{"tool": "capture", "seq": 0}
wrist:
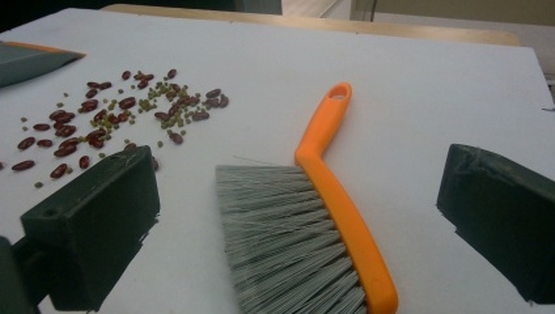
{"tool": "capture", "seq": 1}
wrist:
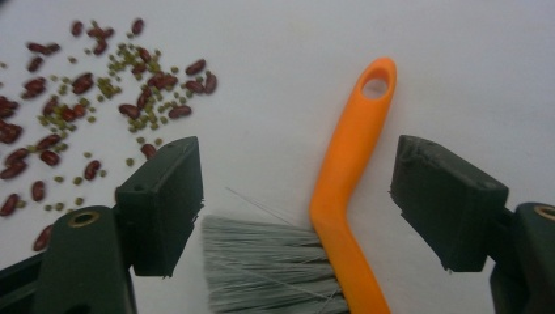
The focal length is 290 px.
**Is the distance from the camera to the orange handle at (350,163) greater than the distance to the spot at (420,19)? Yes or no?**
no

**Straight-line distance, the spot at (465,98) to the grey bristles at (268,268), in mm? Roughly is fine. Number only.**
157

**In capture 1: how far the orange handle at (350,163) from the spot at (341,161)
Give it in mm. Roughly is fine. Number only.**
5

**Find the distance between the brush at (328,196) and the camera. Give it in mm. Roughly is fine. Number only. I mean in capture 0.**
178

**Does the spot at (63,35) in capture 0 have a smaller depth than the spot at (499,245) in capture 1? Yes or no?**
no

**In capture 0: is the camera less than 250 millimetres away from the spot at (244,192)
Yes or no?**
yes

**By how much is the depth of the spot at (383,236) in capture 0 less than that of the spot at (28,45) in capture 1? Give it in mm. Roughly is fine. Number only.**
79

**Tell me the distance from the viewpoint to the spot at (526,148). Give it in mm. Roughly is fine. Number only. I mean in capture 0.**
214

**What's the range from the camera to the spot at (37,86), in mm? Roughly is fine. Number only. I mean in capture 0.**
349

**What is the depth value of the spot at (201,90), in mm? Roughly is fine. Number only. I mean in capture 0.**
311

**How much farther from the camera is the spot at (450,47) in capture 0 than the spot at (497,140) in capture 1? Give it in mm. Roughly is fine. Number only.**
176

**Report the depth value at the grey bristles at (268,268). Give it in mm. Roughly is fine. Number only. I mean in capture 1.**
149

